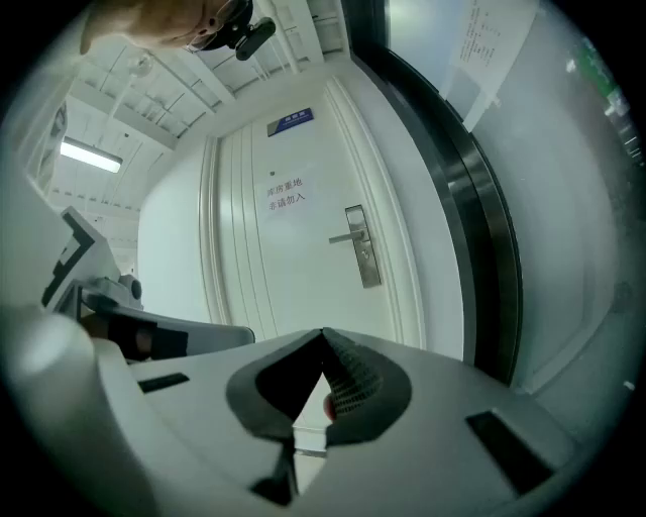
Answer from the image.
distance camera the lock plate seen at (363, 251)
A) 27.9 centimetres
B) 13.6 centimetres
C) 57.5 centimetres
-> C)
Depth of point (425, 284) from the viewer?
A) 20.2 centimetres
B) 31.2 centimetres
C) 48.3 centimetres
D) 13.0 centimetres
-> C)
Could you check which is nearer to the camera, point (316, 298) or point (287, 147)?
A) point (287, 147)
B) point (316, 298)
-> B)
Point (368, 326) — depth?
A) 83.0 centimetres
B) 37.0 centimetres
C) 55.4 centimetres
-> C)
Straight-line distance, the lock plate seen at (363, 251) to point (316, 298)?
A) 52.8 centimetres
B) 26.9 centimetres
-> B)
